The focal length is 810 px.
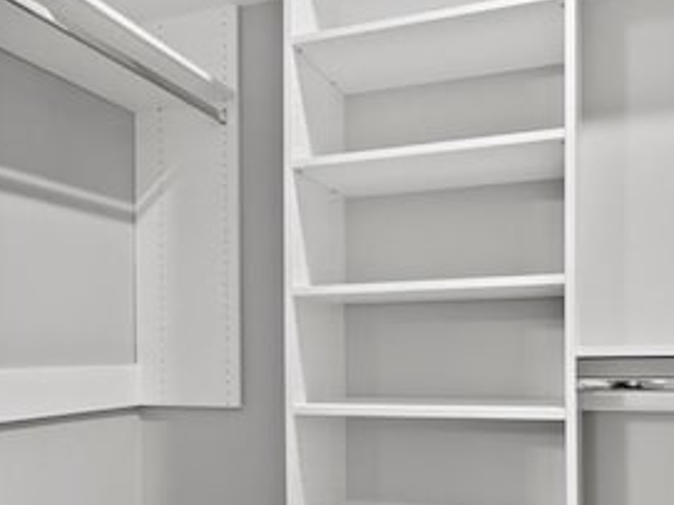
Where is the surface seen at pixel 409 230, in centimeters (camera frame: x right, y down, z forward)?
(19, -5, 215)

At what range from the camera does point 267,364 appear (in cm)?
227

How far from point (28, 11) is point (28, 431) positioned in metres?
0.99

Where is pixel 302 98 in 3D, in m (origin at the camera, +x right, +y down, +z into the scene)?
(-0.08, -0.36, 1.97)

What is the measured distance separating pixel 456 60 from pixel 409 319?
2.14 feet

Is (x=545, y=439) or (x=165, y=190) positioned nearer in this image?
(x=545, y=439)

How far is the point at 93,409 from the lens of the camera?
2.18 m

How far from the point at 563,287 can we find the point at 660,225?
0.39 metres

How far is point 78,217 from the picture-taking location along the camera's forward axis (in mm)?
2221

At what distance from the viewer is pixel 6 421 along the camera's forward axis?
190 centimetres

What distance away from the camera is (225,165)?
2.37 meters

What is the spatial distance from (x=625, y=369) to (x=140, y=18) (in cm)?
171

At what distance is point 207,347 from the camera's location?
7.66 feet

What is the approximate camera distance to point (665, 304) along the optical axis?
6.24 feet

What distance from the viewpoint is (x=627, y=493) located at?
187cm

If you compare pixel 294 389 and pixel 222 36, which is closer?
pixel 294 389

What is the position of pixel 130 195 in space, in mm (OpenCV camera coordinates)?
(-616, -162, 2455)

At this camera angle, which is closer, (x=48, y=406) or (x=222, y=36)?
(x=48, y=406)

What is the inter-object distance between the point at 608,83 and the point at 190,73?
1.06m

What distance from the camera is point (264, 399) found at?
89.0 inches

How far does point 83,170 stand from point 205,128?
371 millimetres
